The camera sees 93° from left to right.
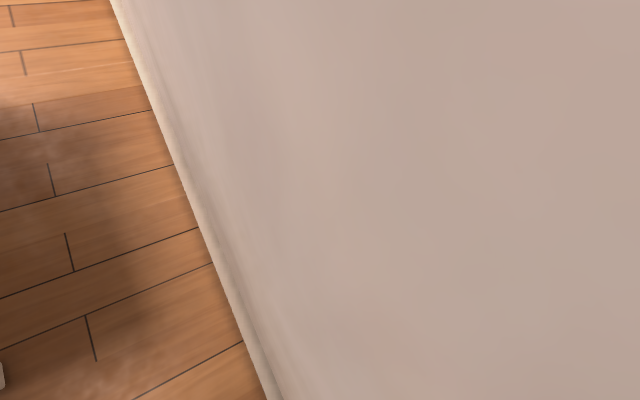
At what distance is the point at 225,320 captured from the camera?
98.5 cm

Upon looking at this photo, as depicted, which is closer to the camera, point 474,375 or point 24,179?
point 474,375

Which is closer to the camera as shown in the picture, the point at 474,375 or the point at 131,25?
the point at 474,375

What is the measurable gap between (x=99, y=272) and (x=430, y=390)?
1131 millimetres

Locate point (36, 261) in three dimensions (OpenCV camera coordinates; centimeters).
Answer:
(-87.4, 19.0, 93.1)

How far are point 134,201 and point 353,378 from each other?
1114 mm

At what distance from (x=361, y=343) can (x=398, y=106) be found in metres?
0.137

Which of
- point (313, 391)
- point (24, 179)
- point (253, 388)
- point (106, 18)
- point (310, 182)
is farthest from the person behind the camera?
point (106, 18)

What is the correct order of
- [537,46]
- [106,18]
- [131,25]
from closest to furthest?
[537,46]
[131,25]
[106,18]

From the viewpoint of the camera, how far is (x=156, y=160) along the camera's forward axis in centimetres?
116.1

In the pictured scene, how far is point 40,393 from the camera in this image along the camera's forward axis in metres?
0.807

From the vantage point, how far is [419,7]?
0.067 meters

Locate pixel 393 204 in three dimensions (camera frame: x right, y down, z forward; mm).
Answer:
(24, 1, 100)

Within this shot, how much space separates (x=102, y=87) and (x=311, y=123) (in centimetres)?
148.3

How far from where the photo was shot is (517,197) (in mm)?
62

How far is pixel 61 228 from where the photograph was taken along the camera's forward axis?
3.232 feet

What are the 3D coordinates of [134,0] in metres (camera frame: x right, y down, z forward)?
(-0.433, -0.466, 0.705)

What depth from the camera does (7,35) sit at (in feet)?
4.056

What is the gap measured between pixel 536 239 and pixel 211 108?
1.063 feet

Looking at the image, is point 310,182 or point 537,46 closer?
point 537,46

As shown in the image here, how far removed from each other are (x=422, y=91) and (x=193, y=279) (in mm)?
1083

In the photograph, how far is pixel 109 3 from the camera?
1437 mm

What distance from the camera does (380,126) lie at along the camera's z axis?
9.2 centimetres
